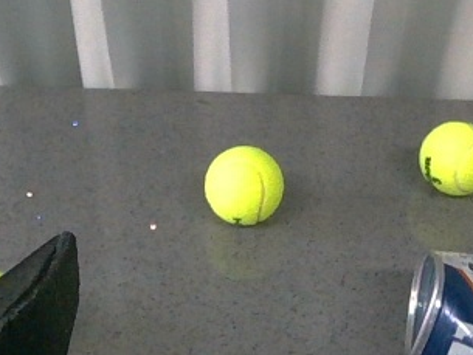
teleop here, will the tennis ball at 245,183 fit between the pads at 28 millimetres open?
nope
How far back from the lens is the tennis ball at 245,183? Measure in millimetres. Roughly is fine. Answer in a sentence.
The tennis ball at 245,183 lies at roughly 503 millimetres from the camera.
